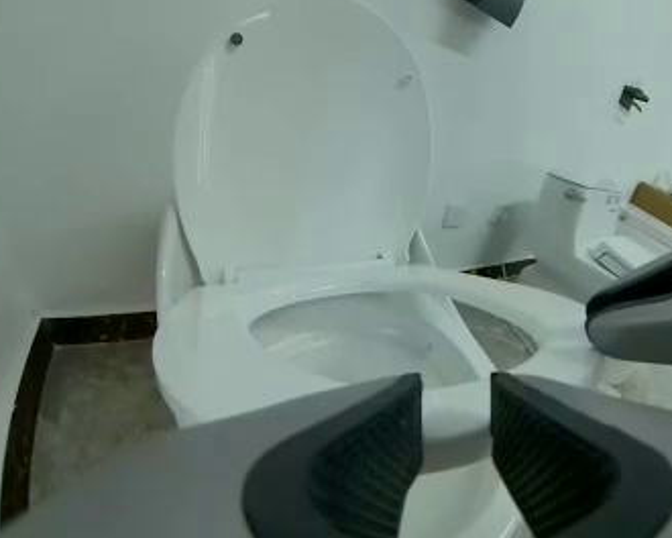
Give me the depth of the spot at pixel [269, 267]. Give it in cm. 46.9
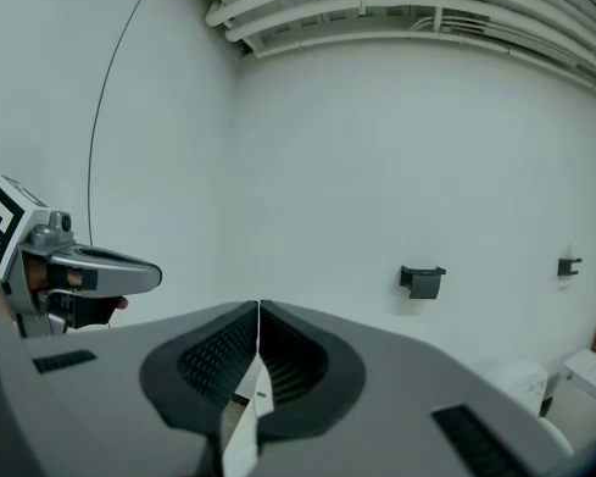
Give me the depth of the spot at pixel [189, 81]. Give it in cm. 67.1
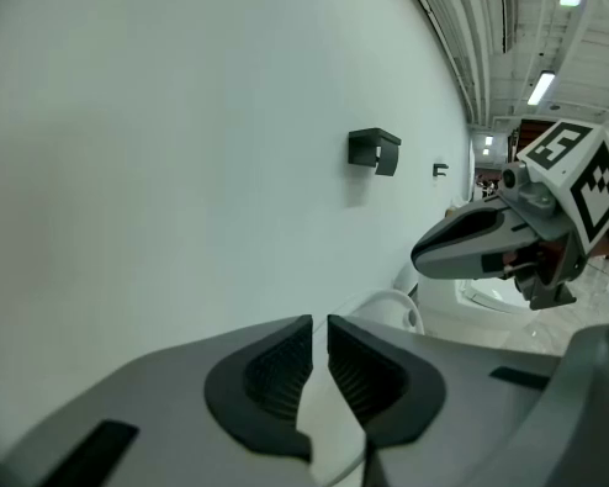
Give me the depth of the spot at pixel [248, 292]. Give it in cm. 41.6
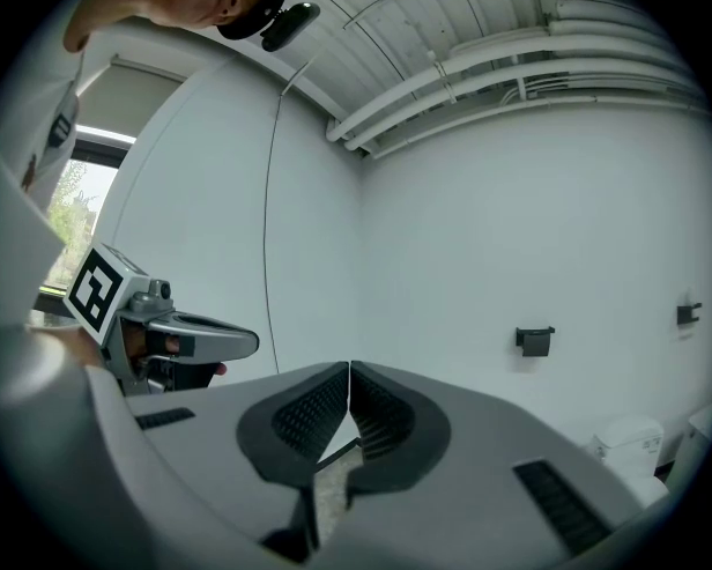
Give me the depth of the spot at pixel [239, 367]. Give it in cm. 69.4
